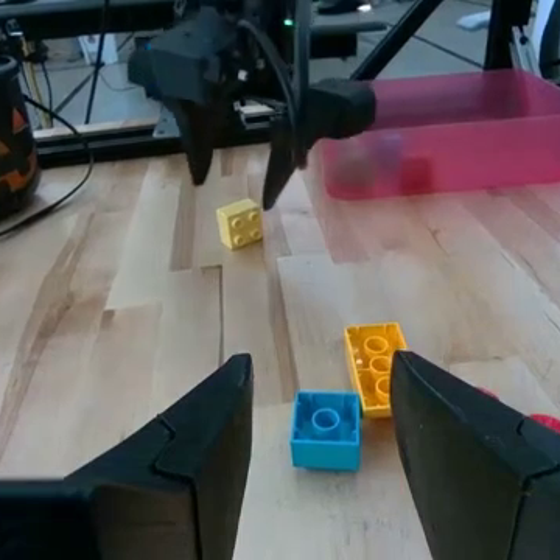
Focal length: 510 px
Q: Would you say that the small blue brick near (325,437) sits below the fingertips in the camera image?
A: Yes
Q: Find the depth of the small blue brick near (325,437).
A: 23.2 centimetres
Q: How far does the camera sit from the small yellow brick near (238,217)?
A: 41.5 centimetres
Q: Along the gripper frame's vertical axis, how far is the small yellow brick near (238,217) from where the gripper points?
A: Down: 3.4 centimetres
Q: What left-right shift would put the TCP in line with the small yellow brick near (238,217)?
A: Left: 4.5 centimetres
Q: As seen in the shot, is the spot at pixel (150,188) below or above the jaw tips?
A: Above
